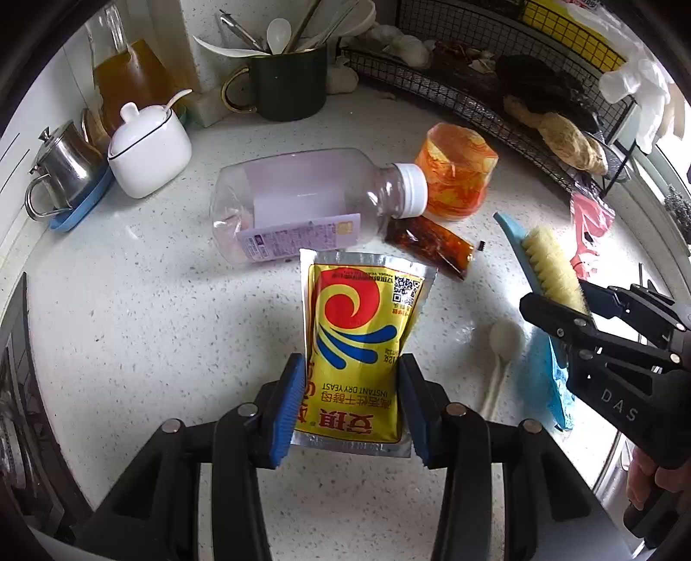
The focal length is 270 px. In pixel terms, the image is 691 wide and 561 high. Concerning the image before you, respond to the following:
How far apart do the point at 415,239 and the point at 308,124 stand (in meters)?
0.18

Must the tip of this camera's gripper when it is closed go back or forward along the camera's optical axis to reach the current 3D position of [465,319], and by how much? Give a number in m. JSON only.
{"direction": "forward", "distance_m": 0.032}

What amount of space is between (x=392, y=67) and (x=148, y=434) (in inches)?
16.94

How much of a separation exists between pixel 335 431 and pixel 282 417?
3.9 centimetres

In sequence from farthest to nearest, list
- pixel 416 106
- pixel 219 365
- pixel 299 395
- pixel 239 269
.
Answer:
pixel 416 106, pixel 239 269, pixel 219 365, pixel 299 395

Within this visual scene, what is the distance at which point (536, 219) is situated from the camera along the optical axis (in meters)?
0.20

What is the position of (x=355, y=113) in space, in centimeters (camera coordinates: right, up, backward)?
(0.8, 19.8, -24.8)

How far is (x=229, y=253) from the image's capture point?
0.467 feet

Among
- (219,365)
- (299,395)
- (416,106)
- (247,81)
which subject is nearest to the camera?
(299,395)

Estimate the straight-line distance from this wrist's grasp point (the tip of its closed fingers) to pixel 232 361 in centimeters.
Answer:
7.3

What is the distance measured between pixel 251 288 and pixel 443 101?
11.24 inches

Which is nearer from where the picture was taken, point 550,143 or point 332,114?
point 550,143

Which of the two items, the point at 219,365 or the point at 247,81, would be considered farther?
the point at 247,81

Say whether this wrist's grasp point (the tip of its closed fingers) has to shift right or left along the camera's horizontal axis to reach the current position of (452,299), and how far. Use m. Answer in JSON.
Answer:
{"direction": "right", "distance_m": 0.070}

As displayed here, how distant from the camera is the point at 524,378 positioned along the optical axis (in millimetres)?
147

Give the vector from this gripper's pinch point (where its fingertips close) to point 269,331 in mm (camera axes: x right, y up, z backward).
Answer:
(-48, 10, -26)

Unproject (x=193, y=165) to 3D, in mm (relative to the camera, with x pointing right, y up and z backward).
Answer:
(-157, 127, -214)

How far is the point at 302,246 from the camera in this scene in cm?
15.3

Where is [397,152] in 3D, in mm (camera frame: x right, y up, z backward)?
(46, 131, -222)

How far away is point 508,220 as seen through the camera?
0.491ft

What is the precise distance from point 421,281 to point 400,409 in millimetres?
58

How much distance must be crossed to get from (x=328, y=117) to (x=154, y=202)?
7.96 inches

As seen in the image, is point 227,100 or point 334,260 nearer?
point 334,260

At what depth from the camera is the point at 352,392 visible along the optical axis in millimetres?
105

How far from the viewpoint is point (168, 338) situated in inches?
5.95

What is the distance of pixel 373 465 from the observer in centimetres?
12.8

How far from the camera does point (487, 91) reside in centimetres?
19.9
